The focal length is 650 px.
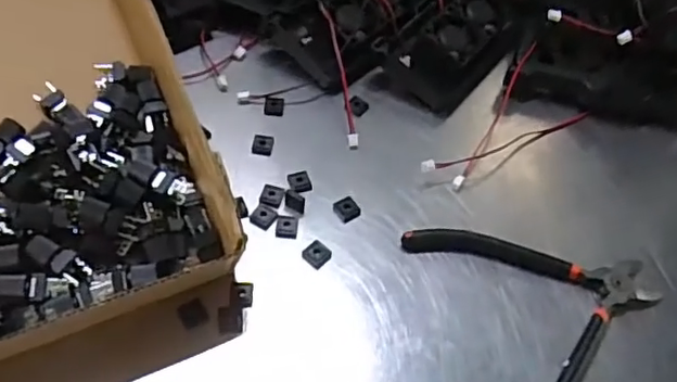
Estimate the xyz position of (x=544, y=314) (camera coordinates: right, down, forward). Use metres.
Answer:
(0.119, 0.071, 0.376)

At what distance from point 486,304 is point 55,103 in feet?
0.902

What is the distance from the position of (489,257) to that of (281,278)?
12.6 cm

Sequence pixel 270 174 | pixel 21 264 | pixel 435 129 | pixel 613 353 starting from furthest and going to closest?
pixel 435 129, pixel 270 174, pixel 613 353, pixel 21 264

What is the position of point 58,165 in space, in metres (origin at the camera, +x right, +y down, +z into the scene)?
(-0.149, -0.014, 0.345)

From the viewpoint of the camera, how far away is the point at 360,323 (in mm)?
366

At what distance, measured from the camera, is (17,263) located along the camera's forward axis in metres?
0.330

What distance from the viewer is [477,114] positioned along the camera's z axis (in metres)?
0.479

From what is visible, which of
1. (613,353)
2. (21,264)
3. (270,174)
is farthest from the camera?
(270,174)

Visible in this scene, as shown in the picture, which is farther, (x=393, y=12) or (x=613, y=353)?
(x=393, y=12)

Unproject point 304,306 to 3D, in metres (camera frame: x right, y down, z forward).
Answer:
(-0.020, 0.066, 0.371)

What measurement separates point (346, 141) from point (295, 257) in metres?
0.096

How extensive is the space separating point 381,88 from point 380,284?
16.1cm

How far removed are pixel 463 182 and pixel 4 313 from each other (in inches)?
10.93

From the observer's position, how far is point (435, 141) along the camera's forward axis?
45.6cm

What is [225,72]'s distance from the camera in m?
0.465

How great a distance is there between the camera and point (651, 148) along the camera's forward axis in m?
0.484

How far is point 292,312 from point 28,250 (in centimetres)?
14.3

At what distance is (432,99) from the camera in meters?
0.476

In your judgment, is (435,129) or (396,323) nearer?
(396,323)

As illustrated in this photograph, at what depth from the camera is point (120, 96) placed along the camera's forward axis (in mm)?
383

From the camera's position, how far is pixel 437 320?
1.204ft

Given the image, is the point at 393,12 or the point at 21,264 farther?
the point at 393,12
